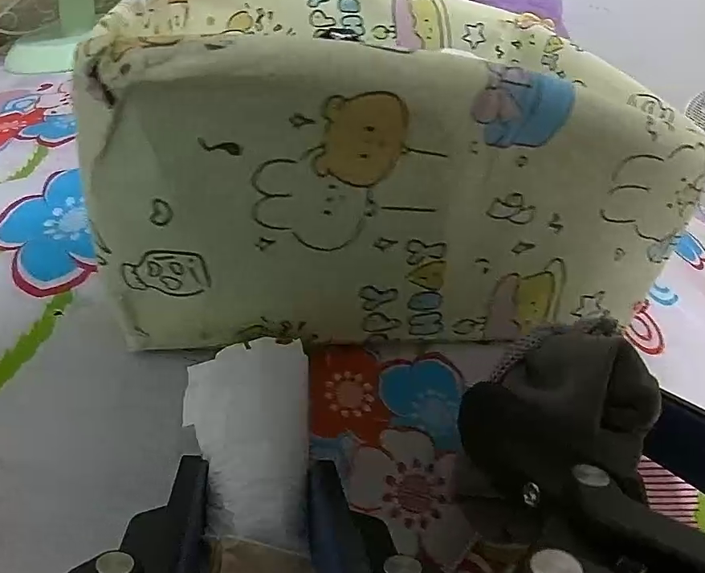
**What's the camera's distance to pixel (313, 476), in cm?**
10.7 centimeters

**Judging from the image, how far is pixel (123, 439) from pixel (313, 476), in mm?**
60 millimeters

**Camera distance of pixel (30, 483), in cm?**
10.8 centimeters

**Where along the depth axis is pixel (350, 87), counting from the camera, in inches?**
3.8 inches

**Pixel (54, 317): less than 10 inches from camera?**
Yes

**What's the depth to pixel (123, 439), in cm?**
12.5 centimeters

